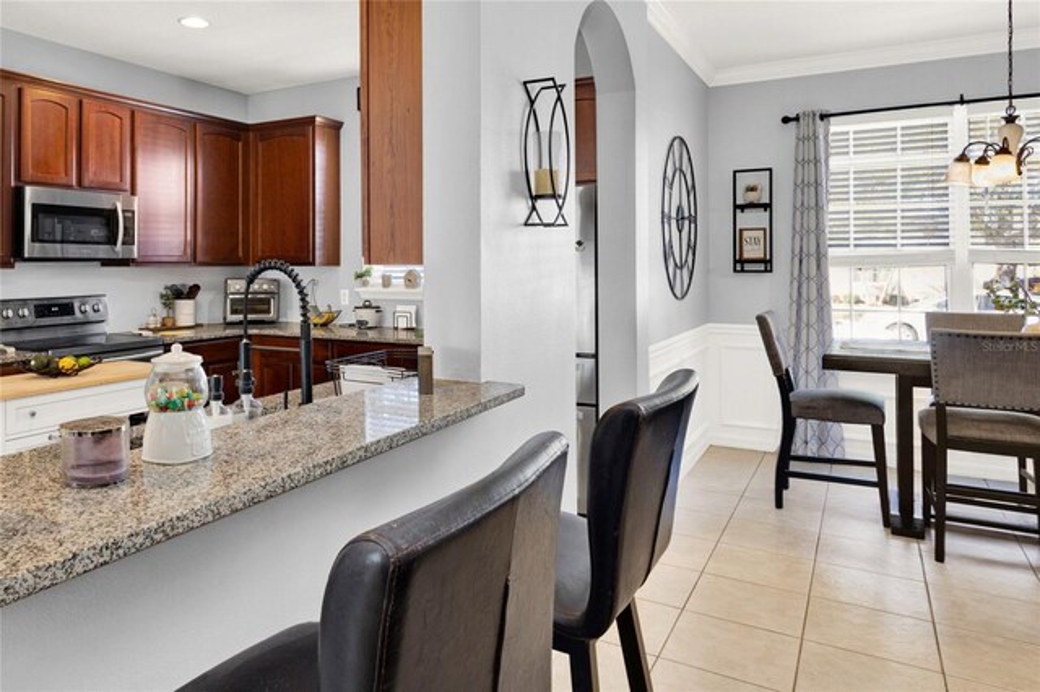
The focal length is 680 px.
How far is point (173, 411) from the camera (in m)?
1.17
